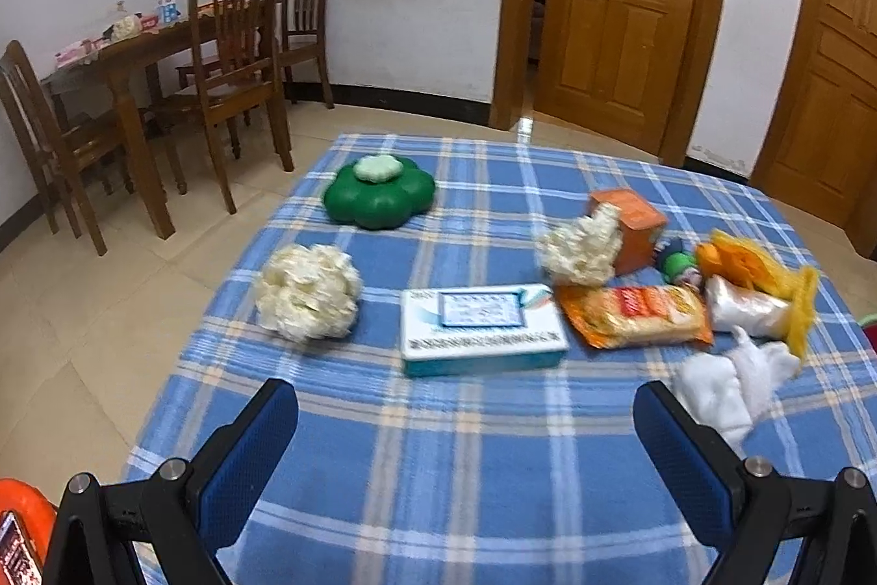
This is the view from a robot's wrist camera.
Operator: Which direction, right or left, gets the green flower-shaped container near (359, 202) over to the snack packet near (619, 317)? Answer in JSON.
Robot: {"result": "right"}
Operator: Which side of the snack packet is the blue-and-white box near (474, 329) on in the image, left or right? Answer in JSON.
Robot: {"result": "left"}
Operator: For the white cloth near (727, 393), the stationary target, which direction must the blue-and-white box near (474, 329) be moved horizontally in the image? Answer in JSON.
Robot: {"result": "right"}
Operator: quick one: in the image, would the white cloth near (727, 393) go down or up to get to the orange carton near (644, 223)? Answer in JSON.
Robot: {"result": "up"}
